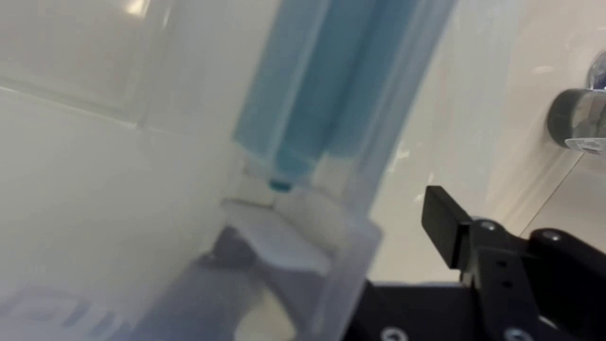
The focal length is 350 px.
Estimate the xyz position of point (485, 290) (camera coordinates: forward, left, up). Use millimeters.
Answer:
(87, -45, -30)

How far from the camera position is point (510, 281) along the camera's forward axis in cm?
9.0

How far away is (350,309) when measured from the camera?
7.6 cm

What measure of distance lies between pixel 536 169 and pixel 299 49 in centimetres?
34.7

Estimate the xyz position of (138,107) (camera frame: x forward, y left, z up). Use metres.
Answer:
(0.155, 0.075, 0.029)

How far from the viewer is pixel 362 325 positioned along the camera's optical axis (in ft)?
0.235

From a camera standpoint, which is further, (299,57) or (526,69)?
(526,69)

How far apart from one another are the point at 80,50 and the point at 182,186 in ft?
0.238

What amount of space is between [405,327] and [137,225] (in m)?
0.143

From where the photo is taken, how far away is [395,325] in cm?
7.2

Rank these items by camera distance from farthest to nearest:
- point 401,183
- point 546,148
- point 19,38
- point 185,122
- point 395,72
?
1. point 546,148
2. point 401,183
3. point 185,122
4. point 19,38
5. point 395,72

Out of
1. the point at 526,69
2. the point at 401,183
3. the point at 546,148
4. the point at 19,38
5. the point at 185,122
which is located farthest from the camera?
the point at 546,148

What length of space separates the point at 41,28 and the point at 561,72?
0.371 m

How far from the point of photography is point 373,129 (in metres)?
0.069

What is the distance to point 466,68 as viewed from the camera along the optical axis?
0.817ft

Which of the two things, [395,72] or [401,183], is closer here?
[395,72]

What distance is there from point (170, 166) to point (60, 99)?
0.051 metres

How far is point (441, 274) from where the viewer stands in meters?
0.310

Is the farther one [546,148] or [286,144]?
[546,148]

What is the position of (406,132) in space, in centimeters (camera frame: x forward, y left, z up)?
(24.0, -7.0, 2.8)

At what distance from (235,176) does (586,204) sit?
0.359m

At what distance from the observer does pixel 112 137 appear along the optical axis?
6.07 inches

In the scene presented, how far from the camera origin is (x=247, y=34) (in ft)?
0.551
